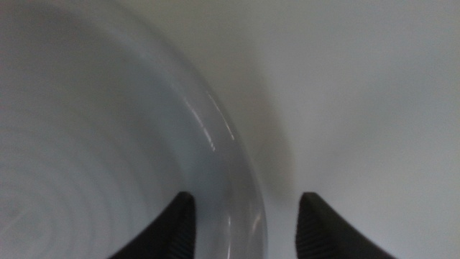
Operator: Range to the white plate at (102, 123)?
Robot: 122 mm.
